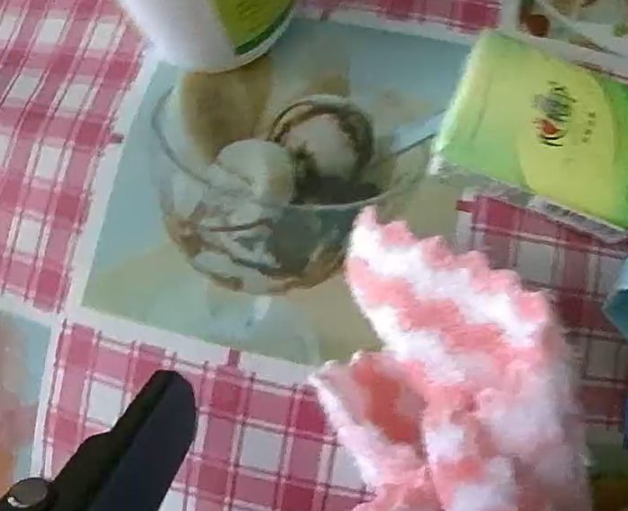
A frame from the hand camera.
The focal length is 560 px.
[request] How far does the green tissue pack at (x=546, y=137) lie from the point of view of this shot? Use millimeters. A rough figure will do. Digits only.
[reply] 144
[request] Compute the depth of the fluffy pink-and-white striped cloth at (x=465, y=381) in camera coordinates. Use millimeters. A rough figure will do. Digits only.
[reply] 121
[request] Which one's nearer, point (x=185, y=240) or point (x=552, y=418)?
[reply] point (x=552, y=418)
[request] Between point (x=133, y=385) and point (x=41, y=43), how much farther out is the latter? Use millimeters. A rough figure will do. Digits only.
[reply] 27
